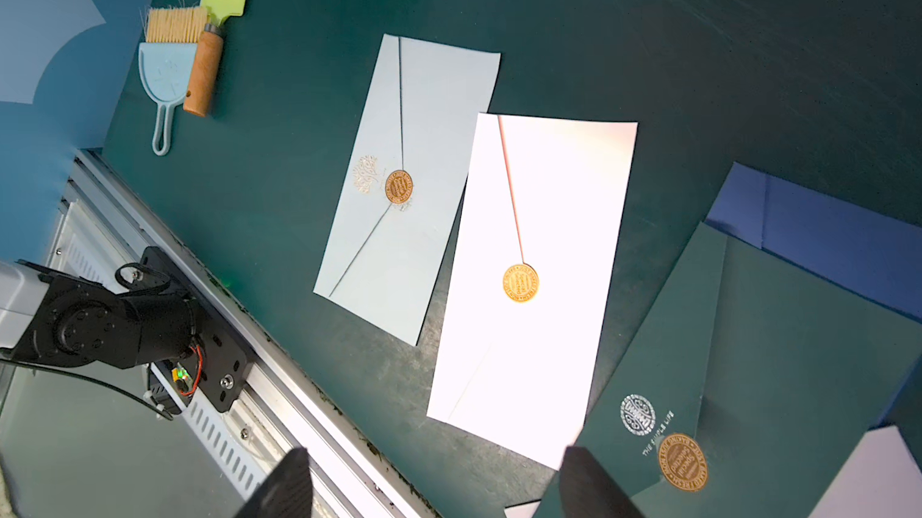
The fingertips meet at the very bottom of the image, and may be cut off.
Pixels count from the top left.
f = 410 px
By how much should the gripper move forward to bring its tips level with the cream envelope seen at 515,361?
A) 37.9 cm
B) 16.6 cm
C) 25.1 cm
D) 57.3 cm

B

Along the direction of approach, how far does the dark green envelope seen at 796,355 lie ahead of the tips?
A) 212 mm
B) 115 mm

B

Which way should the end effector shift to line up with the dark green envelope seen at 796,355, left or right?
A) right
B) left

A

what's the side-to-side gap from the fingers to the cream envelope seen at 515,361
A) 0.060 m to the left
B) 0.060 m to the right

B

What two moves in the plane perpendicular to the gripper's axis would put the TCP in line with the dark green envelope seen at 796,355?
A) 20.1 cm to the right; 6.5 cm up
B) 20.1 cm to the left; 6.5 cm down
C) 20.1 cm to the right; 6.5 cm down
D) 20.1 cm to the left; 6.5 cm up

C

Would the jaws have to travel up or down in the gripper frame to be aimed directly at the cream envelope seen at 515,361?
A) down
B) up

A

